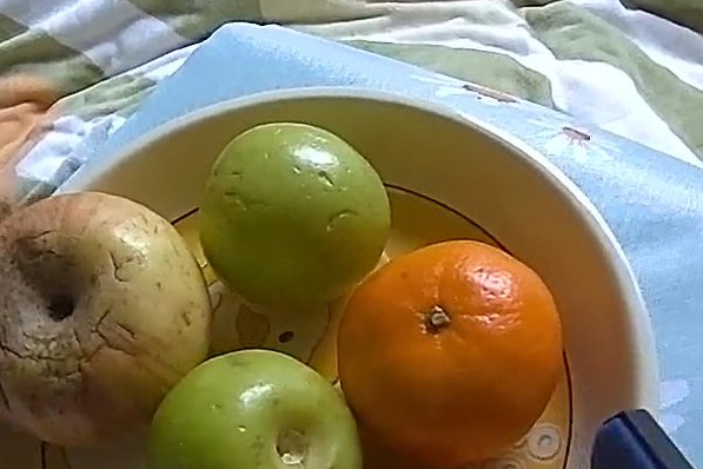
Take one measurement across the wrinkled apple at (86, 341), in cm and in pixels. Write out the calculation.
Real span ≈ 6.7 cm
Opposite edges: (63, 194), (102, 443)
Span in the image = √((102 − 63)² + (443 − 194)²) = 252 px
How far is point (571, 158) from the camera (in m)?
0.248
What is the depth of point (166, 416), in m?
0.166
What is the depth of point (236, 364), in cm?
16.9
